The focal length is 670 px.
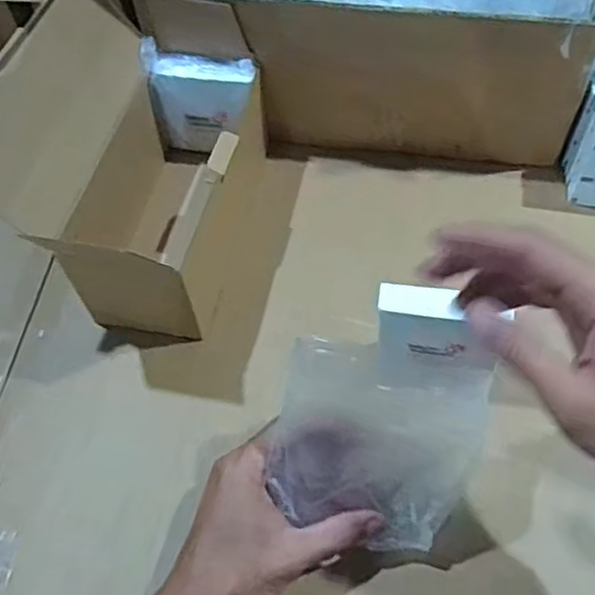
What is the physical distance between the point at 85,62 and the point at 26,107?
0.208ft

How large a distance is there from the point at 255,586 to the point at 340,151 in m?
0.379

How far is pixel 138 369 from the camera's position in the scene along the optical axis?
0.510m

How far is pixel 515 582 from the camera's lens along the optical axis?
0.408m

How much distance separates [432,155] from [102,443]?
365 millimetres

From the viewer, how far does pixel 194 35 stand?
0.552 metres

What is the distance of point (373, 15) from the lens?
1.630 ft

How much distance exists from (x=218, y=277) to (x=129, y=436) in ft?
0.458

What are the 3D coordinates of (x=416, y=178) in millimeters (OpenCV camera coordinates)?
(108, -109, 598)

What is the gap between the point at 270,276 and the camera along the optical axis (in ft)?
1.807

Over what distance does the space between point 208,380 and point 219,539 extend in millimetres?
157

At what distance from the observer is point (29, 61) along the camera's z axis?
1.509ft

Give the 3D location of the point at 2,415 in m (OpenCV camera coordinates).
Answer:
(-0.211, 0.083, 0.495)

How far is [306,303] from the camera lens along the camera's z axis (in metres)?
0.540

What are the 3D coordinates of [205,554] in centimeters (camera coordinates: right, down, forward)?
(-5.1, 14.2, 38.2)

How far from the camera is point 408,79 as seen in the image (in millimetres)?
531

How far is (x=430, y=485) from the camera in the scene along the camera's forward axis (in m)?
0.389

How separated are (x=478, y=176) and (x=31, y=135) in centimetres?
36.9
